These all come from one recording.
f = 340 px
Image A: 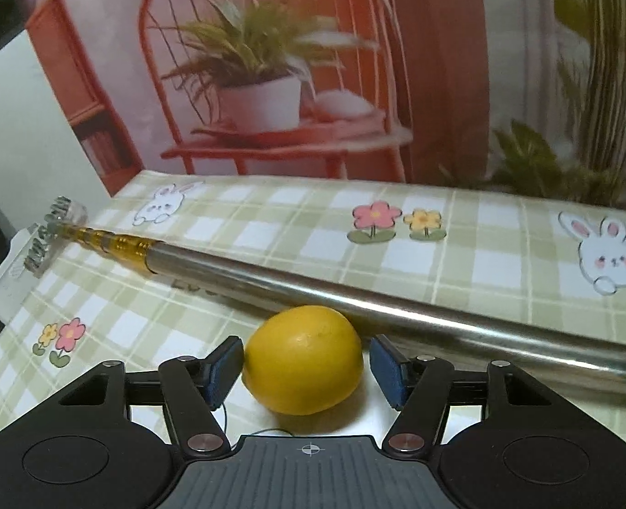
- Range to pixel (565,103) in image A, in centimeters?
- Pixel (565,103) in image A lies at roughly 32.2 cm from the camera.
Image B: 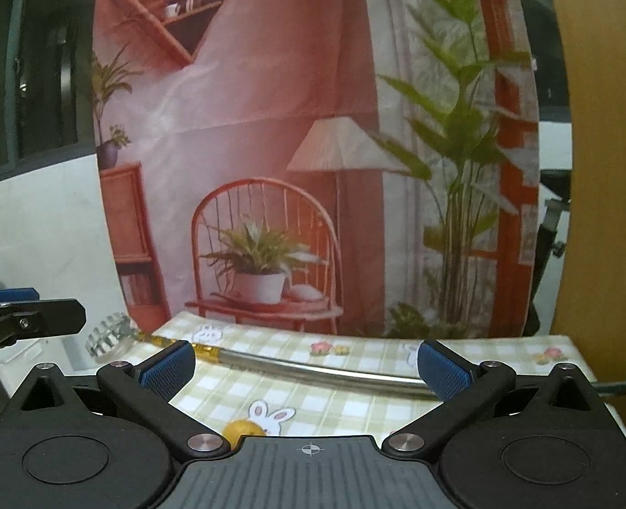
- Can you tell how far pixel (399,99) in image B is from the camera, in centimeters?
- Pixel (399,99) in image B appears at a camera distance of 69.4 cm.
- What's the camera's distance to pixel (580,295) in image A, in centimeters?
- Pixel (580,295) in image A has a depth from the camera of 17.8 cm.
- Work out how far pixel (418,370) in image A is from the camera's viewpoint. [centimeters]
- The camera is separated from pixel (418,370) in image A by 9.9 cm.
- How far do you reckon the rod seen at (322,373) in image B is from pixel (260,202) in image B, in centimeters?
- distance from the rod seen at (322,373) in image B to pixel (260,202) in image B is roughly 46.2 cm
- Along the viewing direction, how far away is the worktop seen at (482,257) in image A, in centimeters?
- From the lens, the worktop seen at (482,257) in image A is about 22.4 cm away.
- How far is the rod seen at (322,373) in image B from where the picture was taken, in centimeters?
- From where the picture was taken, the rod seen at (322,373) in image B is about 54.1 cm away.
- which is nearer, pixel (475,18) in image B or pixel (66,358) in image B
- Between pixel (475,18) in image B and pixel (66,358) in image B, the one more in the foreground is pixel (475,18) in image B.
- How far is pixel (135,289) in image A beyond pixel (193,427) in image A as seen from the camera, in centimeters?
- The camera's distance to pixel (135,289) in image A is greater than its distance to pixel (193,427) in image A by 22.4 cm.
